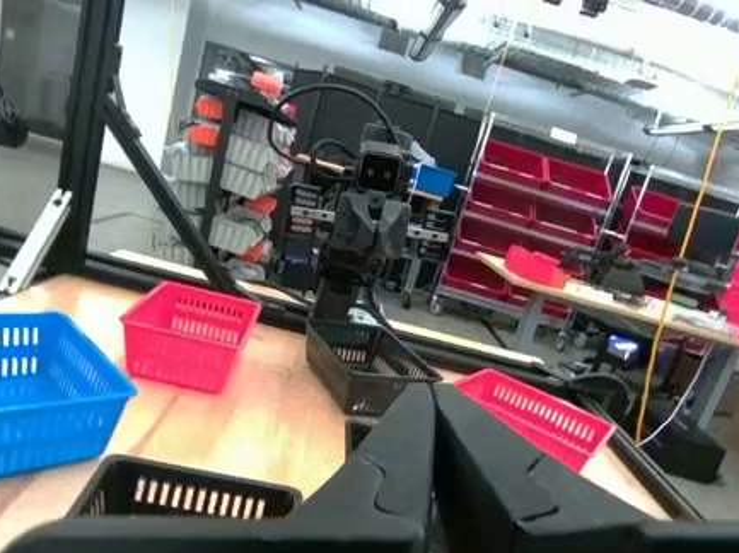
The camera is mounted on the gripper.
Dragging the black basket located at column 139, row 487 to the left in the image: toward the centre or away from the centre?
Away from the centre.

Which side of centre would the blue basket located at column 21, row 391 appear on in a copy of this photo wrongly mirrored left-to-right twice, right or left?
Left.

